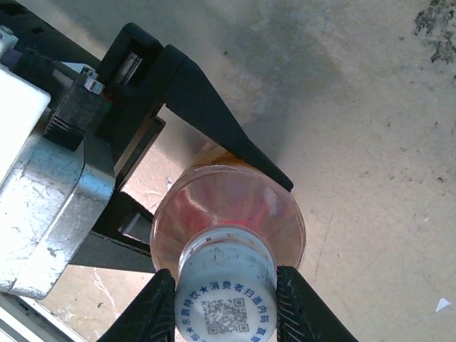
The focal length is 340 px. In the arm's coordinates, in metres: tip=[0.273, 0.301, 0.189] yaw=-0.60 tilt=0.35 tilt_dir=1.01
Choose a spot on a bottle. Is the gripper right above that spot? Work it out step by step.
Bottle: at (231, 210)
Going straight down, the gripper lands at: (227, 284)
Offset right in the image ≈ 0.001 m
Offset up in the image ≈ 0.011 m
Image right, in the arm's axes = (cos(yaw), sin(yaw)) = (cos(-0.60), sin(-0.60)) = (0.825, -0.565)
Image up, in the arm's axes = (-sin(yaw), cos(yaw)) = (0.565, 0.825)
Move = offset right × image right + offset up × image up = 0.001 × (0.825, -0.565) + 0.011 × (0.565, 0.825) = (0.007, 0.009) m
Goal = tip + move = (0.273, 0.301) + (0.007, 0.009) = (0.280, 0.310) m
Length of the move = √(0.007² + 0.009²) = 0.011 m
Lined up (within 0.02 m)? 0.011 < 0.02, so yes
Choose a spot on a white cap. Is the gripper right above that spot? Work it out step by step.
White cap: at (226, 310)
Going straight down, the gripper lands at: (227, 284)
Offset right in the image ≈ 0.000 m
Offset up in the image ≈ -0.005 m
Image right, in the arm's axes = (cos(yaw), sin(yaw)) = (cos(-0.60), sin(-0.60)) = (0.825, -0.565)
Image up, in the arm's axes = (-sin(yaw), cos(yaw)) = (0.565, 0.825)
Move = offset right × image right + offset up × image up = 0.000 × (0.825, -0.565) + (-0.005) × (0.565, 0.825) = (-0.003, -0.004) m
Goal = tip + move = (0.273, 0.301) + (-0.003, -0.004) = (0.270, 0.297) m
Length of the move = √((-0.003)² + (-0.004)²) = 0.005 m
Lined up (within 0.02 m)? 0.005 < 0.02, so yes
